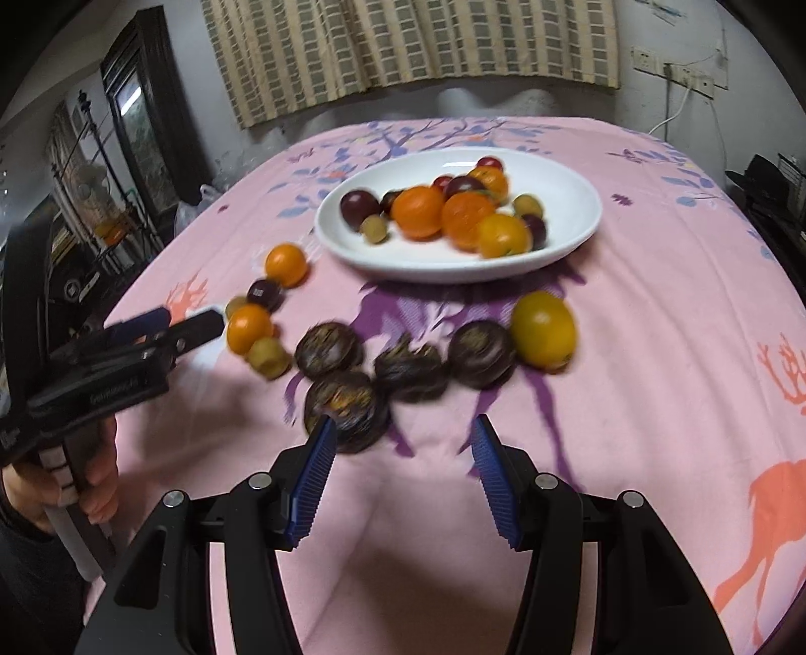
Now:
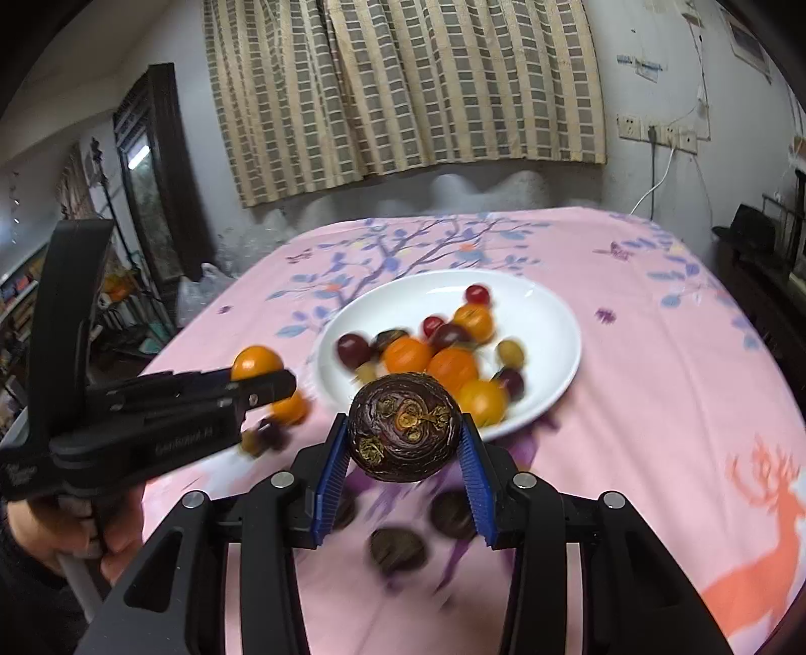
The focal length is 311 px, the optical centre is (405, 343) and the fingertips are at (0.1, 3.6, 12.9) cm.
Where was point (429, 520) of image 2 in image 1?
[450, 354]
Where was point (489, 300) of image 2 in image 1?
[503, 171]
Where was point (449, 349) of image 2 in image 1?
[464, 193]
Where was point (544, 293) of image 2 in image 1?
[560, 167]
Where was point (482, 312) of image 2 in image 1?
[496, 174]
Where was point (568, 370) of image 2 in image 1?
[590, 224]
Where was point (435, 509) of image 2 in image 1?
[458, 341]
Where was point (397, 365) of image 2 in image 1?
[406, 210]
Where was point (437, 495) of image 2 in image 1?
[461, 327]
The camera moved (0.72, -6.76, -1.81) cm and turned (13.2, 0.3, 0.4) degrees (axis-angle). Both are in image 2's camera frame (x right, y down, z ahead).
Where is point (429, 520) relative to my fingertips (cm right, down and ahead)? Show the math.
In image 1: (450, 354)
Lens distortion: too large to triangulate
Depth by eye ≈ 17.3 cm
Right of the camera ≈ 1.5 cm
Down from the camera ≈ 11.2 cm
From the fingertips = (right, down, depth) − fingertips = (1.5, 11.2, 17.3) − (0.1, 3.6, 12.9) = (1.4, 7.6, 4.4) cm
Between the fingers? no
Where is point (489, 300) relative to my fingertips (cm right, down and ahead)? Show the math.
In image 1: (503, 171)
Lens distortion: too large to triangulate
Depth by eye ≈ 34.5 cm
Right of the camera ≈ 9.7 cm
Down from the camera ≈ -4.9 cm
From the fingertips = (right, down, depth) − fingertips = (9.7, -4.9, 34.5) − (0.1, 3.6, 12.9) = (9.6, -8.5, 21.6) cm
Between the fingers? no
